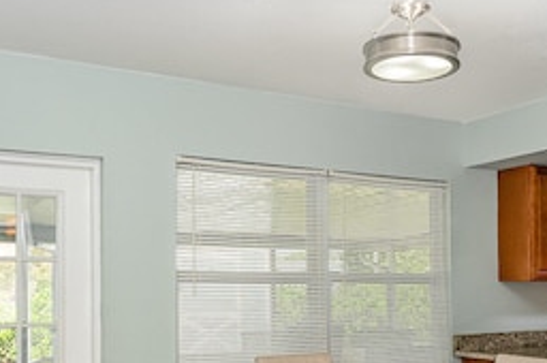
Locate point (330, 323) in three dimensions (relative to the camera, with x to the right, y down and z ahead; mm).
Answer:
(343, 853, 4196)

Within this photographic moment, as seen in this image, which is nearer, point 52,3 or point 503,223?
point 52,3

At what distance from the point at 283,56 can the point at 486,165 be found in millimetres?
1881

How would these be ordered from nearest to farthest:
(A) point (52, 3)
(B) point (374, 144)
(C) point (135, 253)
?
1. (A) point (52, 3)
2. (C) point (135, 253)
3. (B) point (374, 144)

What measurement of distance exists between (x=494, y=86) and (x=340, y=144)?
968mm

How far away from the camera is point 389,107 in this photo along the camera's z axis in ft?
14.6

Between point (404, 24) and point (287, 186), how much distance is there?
1.45 meters

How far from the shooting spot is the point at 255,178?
4.12 meters

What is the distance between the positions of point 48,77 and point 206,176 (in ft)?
3.00

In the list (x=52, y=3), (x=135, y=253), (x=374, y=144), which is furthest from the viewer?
(x=374, y=144)

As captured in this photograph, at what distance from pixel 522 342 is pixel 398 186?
1.45 meters

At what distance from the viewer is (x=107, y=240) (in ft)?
12.1

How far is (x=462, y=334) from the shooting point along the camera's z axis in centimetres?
462

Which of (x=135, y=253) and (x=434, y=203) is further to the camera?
(x=434, y=203)

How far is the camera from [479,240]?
4.80m

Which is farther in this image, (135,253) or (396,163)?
(396,163)

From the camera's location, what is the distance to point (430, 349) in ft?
14.8

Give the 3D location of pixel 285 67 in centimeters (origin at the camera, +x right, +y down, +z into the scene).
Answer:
(7, -56, 370)

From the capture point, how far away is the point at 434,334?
4.54m

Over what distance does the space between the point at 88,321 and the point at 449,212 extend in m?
2.41

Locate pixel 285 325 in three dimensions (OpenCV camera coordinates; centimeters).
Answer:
(7, 84, 407)

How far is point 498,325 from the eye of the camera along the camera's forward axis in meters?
4.79

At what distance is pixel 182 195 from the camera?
392cm
